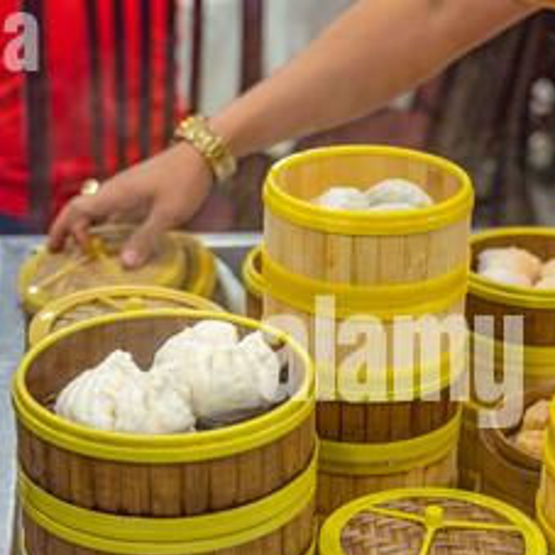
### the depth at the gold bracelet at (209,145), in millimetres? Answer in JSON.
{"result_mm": 2094}

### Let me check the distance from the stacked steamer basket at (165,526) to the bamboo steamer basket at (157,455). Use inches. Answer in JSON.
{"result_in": 2.2}

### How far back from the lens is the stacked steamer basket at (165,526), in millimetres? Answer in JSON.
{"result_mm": 1505}

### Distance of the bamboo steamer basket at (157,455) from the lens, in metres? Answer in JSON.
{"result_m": 1.479}

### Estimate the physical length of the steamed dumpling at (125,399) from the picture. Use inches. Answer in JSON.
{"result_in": 3.5}

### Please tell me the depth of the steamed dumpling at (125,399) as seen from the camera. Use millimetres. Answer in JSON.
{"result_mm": 1525}

